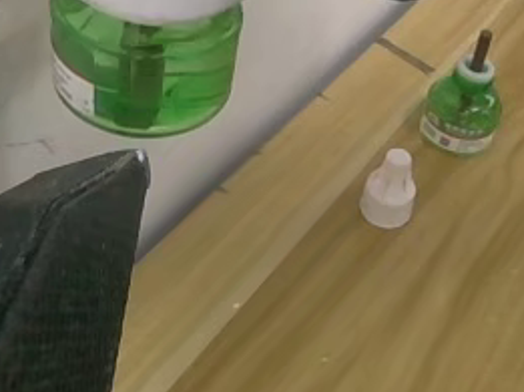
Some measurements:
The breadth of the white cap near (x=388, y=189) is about 2.6 centimetres.
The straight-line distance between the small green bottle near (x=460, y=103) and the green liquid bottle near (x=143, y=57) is 29.9 centimetres.
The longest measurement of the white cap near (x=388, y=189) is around 4.2 centimetres.
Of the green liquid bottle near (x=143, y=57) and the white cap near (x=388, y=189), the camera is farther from the white cap.
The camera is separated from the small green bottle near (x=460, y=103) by 44.8 centimetres.
